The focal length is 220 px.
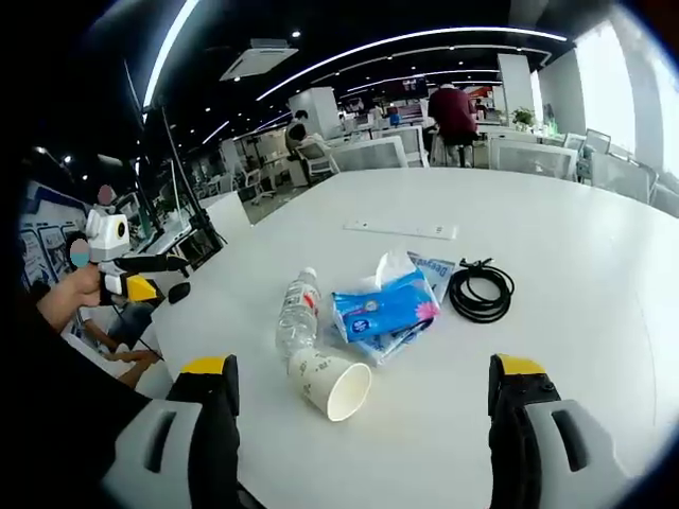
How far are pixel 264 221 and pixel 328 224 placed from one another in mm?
369

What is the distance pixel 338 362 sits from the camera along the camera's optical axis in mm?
236

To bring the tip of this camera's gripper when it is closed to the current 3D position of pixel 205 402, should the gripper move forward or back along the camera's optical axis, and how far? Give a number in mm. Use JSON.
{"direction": "back", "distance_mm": 72}

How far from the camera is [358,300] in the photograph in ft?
1.006

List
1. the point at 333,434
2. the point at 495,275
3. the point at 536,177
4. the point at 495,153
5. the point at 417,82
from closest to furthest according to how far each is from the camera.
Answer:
1. the point at 333,434
2. the point at 495,275
3. the point at 536,177
4. the point at 495,153
5. the point at 417,82

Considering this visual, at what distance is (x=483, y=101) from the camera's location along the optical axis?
331.2 centimetres

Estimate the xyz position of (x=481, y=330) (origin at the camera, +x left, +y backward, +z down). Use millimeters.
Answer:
(-180, -280, 103)

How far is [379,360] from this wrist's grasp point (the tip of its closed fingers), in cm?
15.4

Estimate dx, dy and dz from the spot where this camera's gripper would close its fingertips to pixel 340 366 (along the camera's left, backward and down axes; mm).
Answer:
(30, -97, 61)

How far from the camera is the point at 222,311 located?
454 millimetres

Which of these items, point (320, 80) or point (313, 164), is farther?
point (320, 80)

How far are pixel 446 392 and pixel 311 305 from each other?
0.781 ft

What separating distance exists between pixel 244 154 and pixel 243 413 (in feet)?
19.698

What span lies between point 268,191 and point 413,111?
3.271 m

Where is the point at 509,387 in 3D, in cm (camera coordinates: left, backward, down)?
(-6.3, -6.5, 5.3)

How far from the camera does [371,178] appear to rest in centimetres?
102.7

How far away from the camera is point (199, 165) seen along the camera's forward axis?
440.8 centimetres

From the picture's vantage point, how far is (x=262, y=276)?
21.15 inches

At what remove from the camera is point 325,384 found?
0.210 m

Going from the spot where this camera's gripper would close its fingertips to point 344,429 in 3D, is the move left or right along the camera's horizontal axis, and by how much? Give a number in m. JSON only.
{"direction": "left", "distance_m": 0.027}

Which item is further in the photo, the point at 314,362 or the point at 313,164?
the point at 313,164

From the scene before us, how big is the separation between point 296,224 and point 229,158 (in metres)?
5.435

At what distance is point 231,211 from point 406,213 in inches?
78.04

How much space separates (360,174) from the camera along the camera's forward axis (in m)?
1.155

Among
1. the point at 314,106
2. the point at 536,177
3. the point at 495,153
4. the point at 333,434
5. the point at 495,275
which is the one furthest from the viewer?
the point at 314,106

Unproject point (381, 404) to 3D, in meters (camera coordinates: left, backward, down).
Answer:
(-0.030, -0.234, 0.178)

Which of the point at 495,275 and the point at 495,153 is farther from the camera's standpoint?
the point at 495,153
